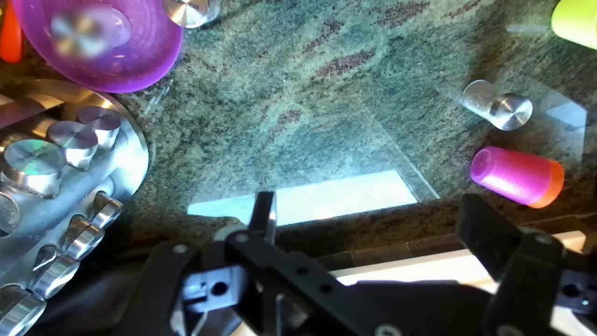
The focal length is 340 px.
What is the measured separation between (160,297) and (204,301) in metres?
0.03

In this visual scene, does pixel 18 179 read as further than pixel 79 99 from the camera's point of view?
No

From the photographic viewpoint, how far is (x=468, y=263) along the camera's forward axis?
1.839 ft

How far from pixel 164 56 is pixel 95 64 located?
0.09m

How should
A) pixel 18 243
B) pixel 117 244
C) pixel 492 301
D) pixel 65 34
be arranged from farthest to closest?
pixel 117 244 → pixel 65 34 → pixel 18 243 → pixel 492 301

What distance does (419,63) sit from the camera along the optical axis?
0.47m

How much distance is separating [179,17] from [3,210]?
228 mm

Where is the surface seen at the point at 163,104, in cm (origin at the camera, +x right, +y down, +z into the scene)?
(-18.9, -8.8, 46.8)

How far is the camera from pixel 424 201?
0.57 meters

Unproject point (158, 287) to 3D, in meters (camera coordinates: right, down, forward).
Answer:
(-0.038, 0.031, 0.090)

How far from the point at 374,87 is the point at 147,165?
341 millimetres

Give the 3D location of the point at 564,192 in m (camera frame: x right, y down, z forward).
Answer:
(0.451, 0.040, 0.587)

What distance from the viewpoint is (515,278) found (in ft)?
0.29

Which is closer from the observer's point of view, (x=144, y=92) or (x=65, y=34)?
(x=65, y=34)

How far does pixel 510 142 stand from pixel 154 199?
0.56m

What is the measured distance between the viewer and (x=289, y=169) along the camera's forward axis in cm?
52.9

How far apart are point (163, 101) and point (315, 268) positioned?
437mm

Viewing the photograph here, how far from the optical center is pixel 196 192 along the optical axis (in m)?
0.54

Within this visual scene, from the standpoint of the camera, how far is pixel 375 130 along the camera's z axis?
50.7 cm

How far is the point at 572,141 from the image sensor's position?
54.1cm

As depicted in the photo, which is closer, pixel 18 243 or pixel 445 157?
pixel 18 243

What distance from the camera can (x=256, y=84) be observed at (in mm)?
465

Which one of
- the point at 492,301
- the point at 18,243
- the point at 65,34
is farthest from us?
the point at 65,34
